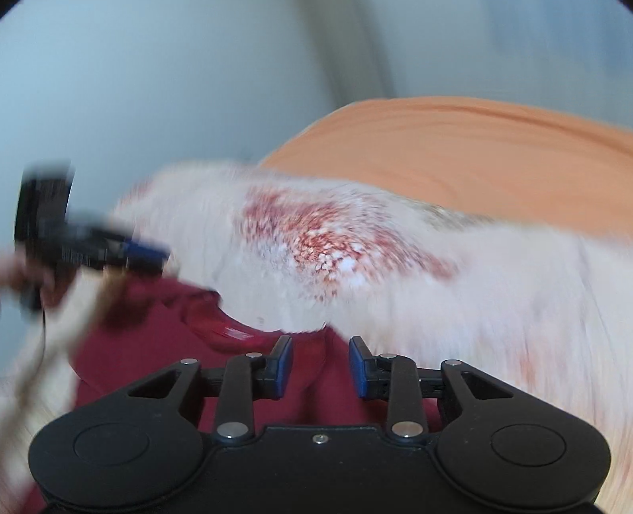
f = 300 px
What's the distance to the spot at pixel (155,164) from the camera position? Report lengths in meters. 1.330 m.
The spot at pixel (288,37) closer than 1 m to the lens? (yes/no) No.
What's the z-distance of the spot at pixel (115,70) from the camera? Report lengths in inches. 39.0 in.
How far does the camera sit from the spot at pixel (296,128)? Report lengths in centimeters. 194.9 cm.
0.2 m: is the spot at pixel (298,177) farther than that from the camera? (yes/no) Yes.
